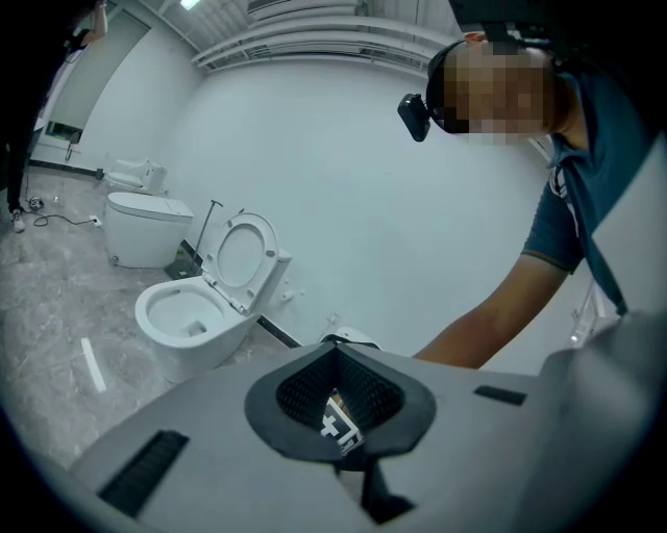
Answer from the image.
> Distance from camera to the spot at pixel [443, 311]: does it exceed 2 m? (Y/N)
N
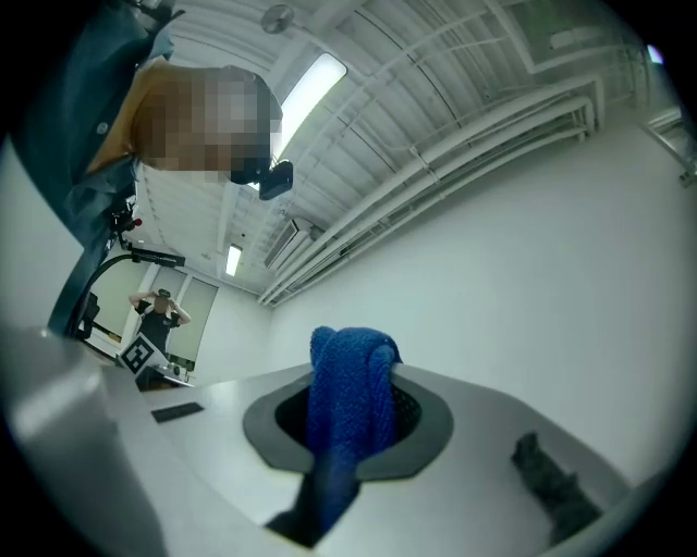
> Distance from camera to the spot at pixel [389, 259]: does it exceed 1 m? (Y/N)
Y
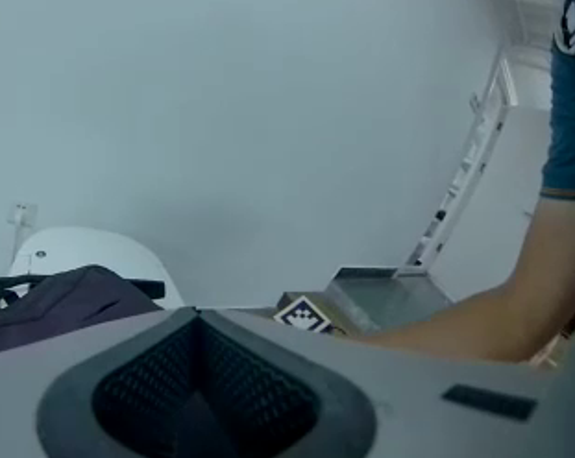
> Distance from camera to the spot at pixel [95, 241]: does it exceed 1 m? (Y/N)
N
